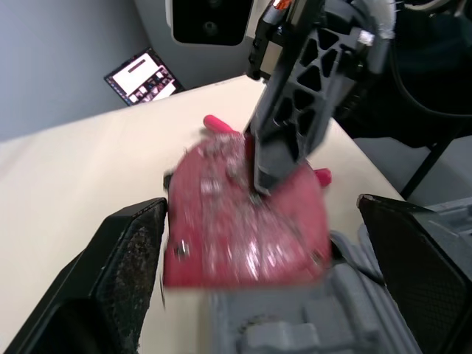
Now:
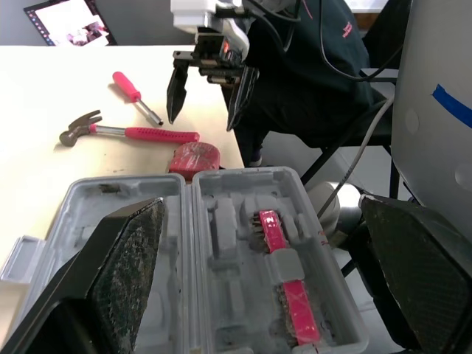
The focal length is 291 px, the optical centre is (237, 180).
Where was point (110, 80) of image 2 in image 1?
[201, 126]
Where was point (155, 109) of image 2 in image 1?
hidden
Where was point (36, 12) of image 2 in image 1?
[113, 77]
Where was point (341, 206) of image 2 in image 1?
out of view
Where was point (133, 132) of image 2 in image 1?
hidden
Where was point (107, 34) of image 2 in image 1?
[173, 80]
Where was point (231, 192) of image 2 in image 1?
hidden
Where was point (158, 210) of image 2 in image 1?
on the gripper
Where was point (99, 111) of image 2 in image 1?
hidden
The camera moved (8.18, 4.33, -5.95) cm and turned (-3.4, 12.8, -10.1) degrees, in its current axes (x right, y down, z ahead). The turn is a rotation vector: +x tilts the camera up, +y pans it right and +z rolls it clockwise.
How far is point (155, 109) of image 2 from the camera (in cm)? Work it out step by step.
Same point in image 1: hidden, so can't triangulate
Depth by eye ≈ 43.9 cm
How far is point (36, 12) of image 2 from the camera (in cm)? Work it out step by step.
Same point in image 1: (113, 77)
Lens distortion: too large to triangulate
Depth by eye ≈ 85.4 cm
